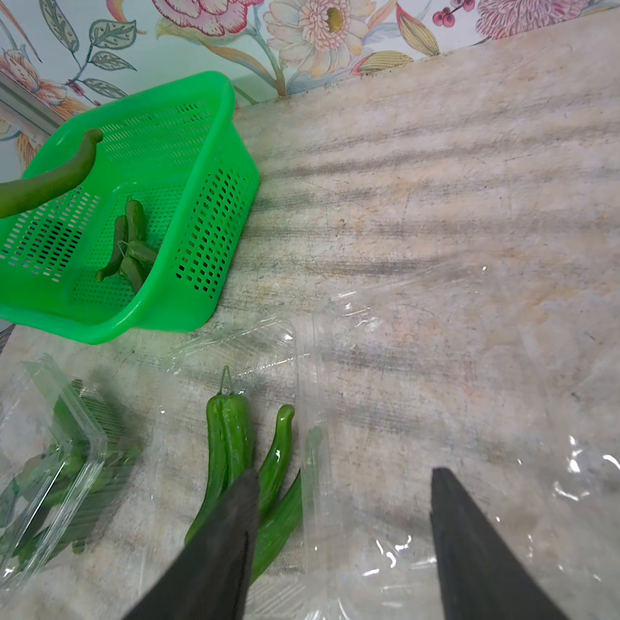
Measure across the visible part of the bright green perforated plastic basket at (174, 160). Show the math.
Real span ≈ 26.7 cm
Edge pixels: (74, 339), (164, 84)
Span in the image = sqrt((164 - 74)^2 + (339 - 84)^2) = 270 px
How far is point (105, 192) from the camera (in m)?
0.532
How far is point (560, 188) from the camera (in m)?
0.257
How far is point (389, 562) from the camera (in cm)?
21.5
